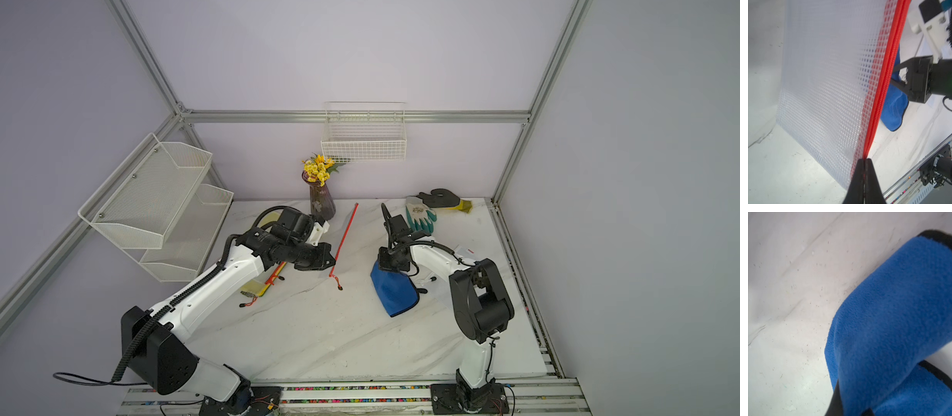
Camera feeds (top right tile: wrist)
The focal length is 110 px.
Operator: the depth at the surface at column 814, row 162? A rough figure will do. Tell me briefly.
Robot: Estimated at 269 millimetres.
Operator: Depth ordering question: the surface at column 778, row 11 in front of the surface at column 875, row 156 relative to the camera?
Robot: yes
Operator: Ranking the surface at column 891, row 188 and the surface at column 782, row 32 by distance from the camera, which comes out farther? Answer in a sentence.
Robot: The surface at column 891, row 188 is more distant.
